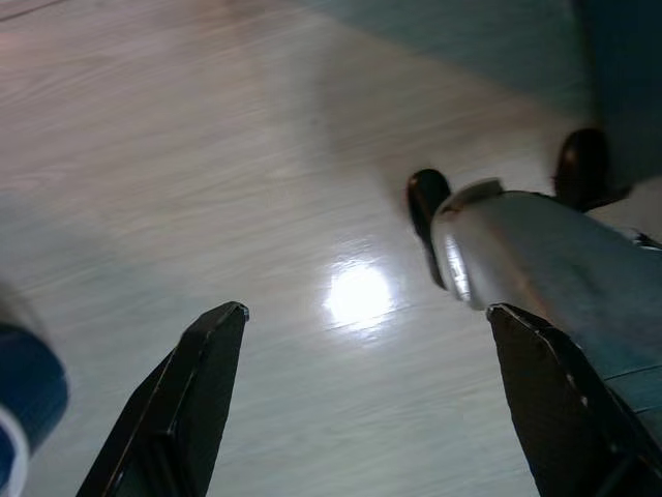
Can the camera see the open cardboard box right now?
Nope.

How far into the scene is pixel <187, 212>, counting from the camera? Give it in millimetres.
Depth: 626 mm.

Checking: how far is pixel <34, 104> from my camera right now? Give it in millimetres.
The depth is 583 mm.

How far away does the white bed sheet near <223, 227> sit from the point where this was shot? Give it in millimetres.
I can't answer that: there isn't a white bed sheet in the photo.

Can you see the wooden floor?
Yep.

